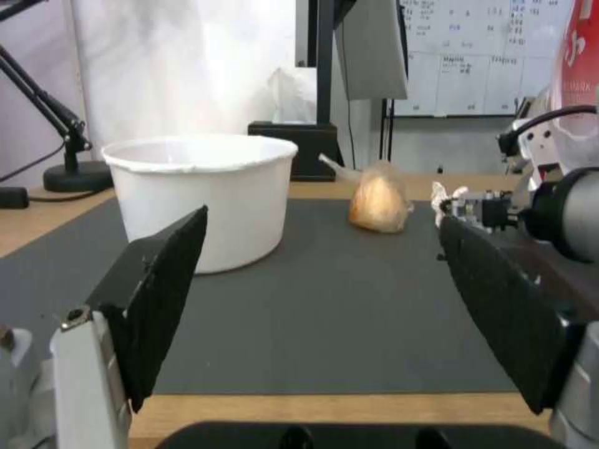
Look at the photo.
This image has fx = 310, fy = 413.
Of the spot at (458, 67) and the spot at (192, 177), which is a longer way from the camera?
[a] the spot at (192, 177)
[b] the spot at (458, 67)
[b]
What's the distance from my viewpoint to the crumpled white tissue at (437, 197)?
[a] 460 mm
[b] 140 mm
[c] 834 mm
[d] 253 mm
[a]
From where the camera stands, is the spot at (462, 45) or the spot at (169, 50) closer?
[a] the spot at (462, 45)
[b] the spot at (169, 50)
[b]
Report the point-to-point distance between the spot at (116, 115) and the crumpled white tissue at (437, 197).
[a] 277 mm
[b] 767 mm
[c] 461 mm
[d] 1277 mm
[b]
